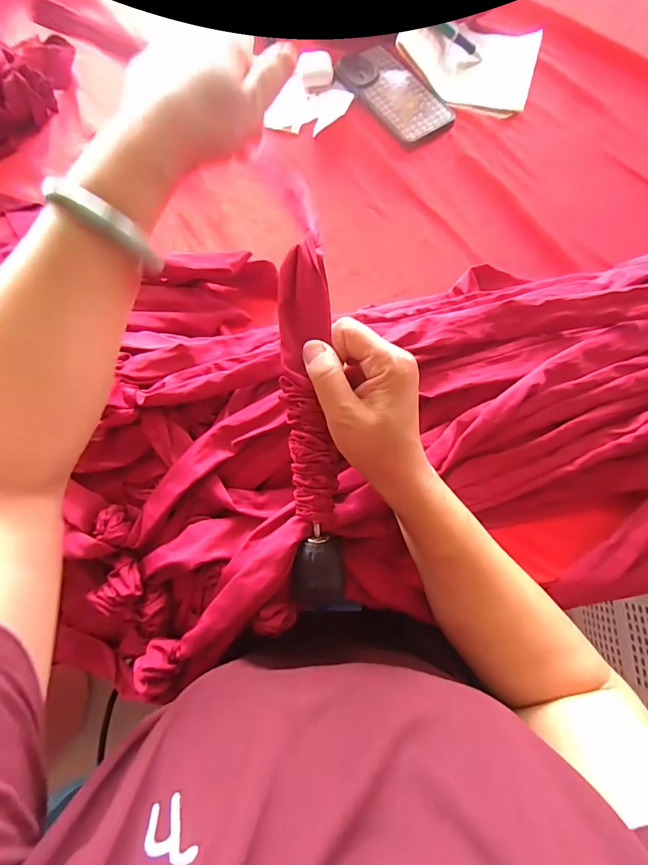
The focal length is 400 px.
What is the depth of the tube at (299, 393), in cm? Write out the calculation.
Edges: (306, 237), (324, 532)
Physical size across the view ≈ 20.7 cm
Apparent size = √((324 − 306)² + (532 − 237)²) = 296 px
Distance = focal length × physical size ÷ apparent size = 400 × 20.7 ÷ 296 = 28.0 cm
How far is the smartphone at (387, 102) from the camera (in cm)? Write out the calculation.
Edges: (350, 54), (434, 136)
Physical size across the view ≈ 15.0 cm
Apparent size = √((434 − 350)² + (136 − 54)²) = 117 px
Distance = focal length × physical size ÷ apparent size = 400 × 15.0 ÷ 117 = 51.3 cm
